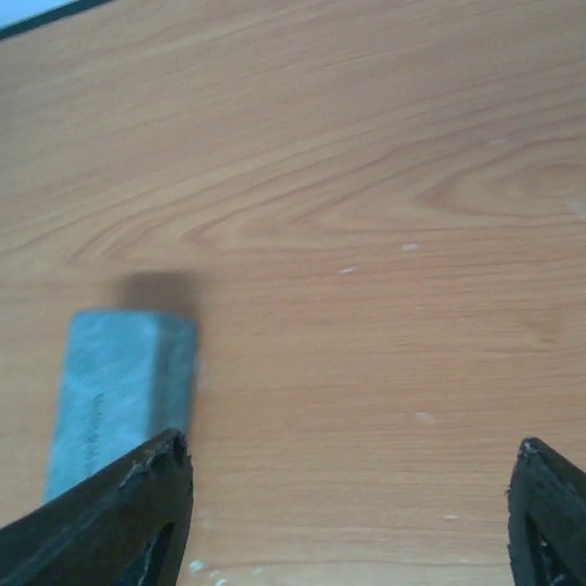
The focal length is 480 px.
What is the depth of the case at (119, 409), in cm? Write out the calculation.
Actual size: about 7.4 cm
Endpoints: (57, 400), (190, 421)
Size in the image = sqrt((190 - 57)^2 + (421 - 400)^2) = 135 px
Depth = focal length * actual size / size in the image = 480 * 7.4 / 135 = 26.3 cm
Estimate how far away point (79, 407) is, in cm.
25.8
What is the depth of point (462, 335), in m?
0.231
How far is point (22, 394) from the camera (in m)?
0.321
